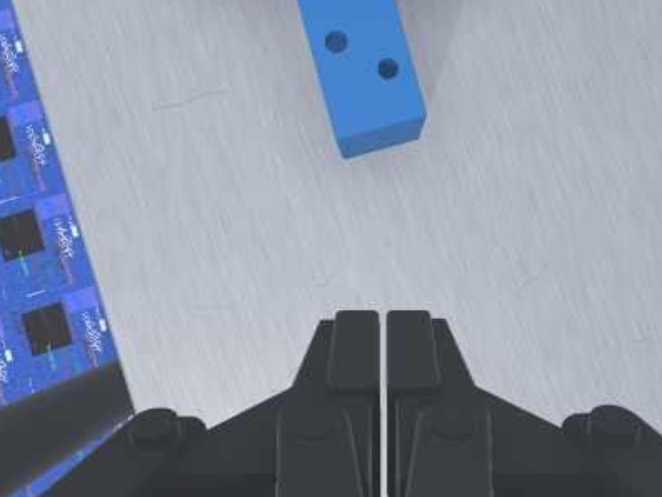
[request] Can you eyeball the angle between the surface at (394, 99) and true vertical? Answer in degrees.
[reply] 90
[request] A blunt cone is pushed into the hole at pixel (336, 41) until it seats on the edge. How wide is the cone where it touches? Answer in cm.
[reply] 1.0
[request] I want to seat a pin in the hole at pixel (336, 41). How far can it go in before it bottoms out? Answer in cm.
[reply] 1.2
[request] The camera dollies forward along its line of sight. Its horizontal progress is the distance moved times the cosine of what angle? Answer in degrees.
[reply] 86
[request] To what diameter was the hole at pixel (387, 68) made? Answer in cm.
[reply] 1.0
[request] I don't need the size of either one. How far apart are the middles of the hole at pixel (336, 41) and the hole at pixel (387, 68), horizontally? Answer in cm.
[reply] 2.6
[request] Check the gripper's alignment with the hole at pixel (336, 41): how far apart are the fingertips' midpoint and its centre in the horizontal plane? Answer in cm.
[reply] 11.5
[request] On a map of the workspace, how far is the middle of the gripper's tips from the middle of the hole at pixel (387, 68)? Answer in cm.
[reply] 10.1
